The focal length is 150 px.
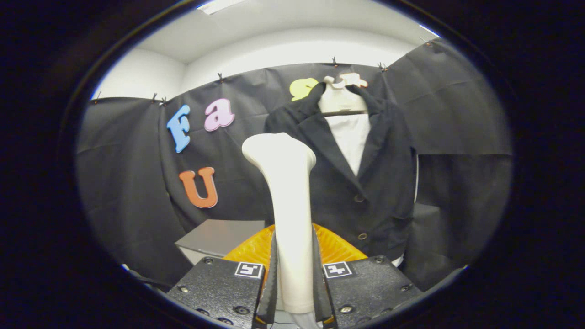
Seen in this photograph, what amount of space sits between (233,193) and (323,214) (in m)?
0.574

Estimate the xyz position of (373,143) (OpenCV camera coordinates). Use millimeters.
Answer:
(179, -61, 306)

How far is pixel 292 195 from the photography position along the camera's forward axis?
0.119m

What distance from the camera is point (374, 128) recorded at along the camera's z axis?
0.305 metres

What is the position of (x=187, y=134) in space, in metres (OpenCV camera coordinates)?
(-0.667, -0.227, 0.689)

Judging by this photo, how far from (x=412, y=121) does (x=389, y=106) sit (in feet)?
1.859

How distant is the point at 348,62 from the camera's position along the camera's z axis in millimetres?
741

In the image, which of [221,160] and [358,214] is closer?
[358,214]

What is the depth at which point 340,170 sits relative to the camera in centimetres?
29.7

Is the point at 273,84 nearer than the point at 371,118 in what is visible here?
No

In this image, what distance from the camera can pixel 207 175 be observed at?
71.3cm

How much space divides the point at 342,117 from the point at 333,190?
0.201 metres

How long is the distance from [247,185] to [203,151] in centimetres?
33.8

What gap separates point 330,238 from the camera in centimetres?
10.5

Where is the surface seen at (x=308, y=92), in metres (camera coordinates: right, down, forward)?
(0.063, -0.466, 0.710)

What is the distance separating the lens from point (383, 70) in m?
0.692

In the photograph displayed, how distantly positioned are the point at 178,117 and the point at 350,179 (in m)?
1.046

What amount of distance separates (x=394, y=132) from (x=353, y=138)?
123mm

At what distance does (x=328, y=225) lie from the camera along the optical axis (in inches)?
12.09

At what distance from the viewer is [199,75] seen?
0.684m
